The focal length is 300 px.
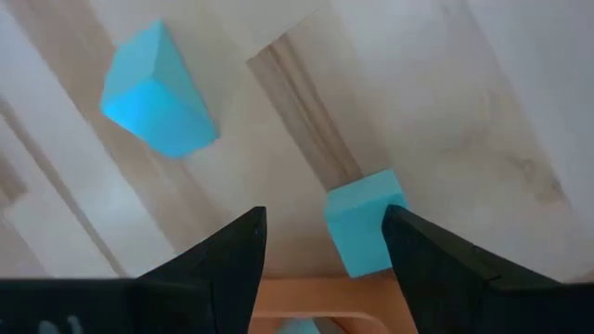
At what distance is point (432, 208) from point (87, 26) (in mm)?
171

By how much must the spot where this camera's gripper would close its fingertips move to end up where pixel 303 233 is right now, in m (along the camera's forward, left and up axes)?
(0.033, 0.010, -0.011)

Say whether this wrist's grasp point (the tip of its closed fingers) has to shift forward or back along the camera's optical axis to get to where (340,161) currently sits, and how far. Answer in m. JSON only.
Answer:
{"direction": "forward", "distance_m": 0.021}

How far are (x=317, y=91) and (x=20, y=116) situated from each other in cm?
14.9

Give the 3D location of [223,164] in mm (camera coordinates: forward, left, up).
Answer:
(139, 36, 3)

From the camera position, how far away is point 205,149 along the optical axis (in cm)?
13.8

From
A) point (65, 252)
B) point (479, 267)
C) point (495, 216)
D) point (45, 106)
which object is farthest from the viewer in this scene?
point (65, 252)

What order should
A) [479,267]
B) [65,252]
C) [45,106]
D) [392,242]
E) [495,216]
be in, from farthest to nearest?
[65,252], [45,106], [495,216], [392,242], [479,267]

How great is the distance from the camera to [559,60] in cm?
10.8

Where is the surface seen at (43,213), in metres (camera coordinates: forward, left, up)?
(0.164, 0.142, -0.024)

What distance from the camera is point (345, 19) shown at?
115mm

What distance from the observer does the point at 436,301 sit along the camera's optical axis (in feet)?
0.248

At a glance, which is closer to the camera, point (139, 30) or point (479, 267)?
point (479, 267)

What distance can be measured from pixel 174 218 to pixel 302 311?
0.259 ft

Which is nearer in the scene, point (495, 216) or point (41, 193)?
point (495, 216)

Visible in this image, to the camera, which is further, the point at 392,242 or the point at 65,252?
the point at 65,252

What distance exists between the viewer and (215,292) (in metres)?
0.061

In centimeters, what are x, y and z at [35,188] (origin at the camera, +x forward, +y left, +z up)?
(16.0, 14.2, -1.0)

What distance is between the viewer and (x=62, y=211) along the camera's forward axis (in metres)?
0.161

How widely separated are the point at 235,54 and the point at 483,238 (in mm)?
131

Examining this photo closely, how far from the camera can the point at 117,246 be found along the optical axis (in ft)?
0.530

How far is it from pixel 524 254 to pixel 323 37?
124mm

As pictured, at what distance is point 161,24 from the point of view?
4.96 inches

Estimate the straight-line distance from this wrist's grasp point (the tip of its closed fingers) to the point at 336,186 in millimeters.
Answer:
27

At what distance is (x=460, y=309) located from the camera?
0.066 m

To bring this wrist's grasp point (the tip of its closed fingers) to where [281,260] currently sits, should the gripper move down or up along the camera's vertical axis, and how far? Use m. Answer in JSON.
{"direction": "down", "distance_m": 0.025}
